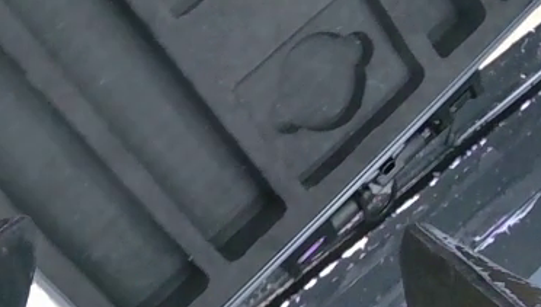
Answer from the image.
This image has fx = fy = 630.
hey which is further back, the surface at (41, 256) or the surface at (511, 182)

the surface at (511, 182)

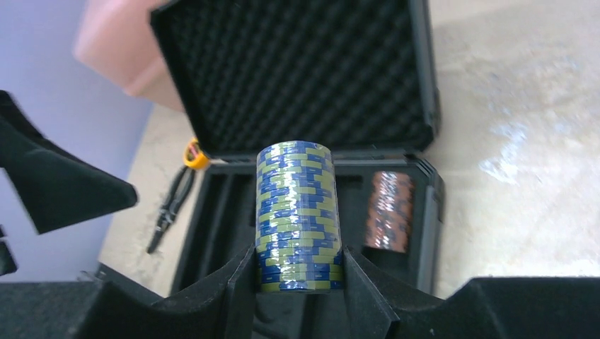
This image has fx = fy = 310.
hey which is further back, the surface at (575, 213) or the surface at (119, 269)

the surface at (119, 269)

